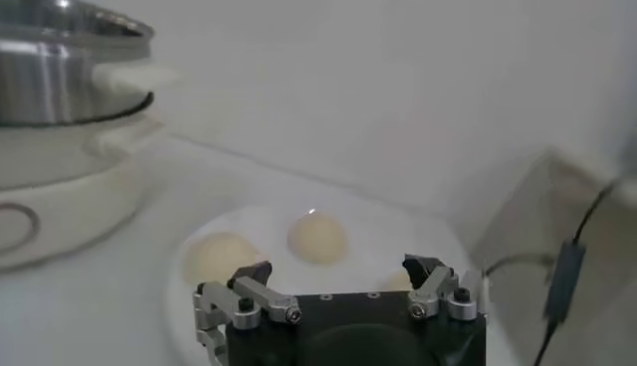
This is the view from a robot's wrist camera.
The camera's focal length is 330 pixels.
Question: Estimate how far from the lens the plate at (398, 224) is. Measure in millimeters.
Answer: Approx. 603 mm

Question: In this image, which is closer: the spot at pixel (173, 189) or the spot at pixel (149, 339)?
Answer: The spot at pixel (149, 339)

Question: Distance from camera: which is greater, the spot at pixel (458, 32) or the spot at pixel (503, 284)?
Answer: The spot at pixel (503, 284)

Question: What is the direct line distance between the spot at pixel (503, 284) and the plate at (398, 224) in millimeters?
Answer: Approx. 289 mm

